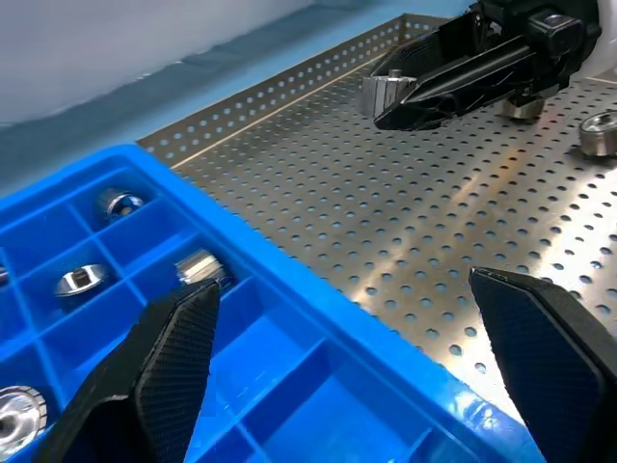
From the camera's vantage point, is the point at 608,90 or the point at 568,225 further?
the point at 608,90

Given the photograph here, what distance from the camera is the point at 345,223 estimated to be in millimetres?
335

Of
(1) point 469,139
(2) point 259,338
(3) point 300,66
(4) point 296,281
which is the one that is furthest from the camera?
(3) point 300,66

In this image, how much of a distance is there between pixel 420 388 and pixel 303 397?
0.089 meters

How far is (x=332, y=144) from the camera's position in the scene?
1.396ft

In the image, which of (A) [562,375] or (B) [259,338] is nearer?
(A) [562,375]

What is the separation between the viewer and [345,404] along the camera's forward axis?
212 mm

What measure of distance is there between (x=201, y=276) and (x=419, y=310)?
14.9cm

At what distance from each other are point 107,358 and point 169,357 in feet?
0.034

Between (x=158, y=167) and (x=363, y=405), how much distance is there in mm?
220

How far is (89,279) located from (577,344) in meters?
0.263

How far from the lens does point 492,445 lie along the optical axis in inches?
4.90

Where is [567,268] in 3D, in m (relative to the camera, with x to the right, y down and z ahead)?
(0.185, 0.025, 0.269)

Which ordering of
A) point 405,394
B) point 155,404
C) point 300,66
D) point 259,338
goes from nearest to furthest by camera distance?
point 155,404 < point 405,394 < point 259,338 < point 300,66

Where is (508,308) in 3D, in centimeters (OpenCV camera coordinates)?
(4.6, 1.7, 8.7)

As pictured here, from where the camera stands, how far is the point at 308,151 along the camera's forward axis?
0.422m

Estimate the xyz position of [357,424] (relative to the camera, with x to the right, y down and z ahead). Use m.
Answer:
(0.027, 0.103, 0.204)

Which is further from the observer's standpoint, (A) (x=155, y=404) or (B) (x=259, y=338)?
(B) (x=259, y=338)

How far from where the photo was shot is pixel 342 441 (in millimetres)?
200

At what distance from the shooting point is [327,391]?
0.718 ft

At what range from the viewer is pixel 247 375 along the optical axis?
0.755ft

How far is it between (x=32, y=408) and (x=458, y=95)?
0.863 ft

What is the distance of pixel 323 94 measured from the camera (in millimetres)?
502
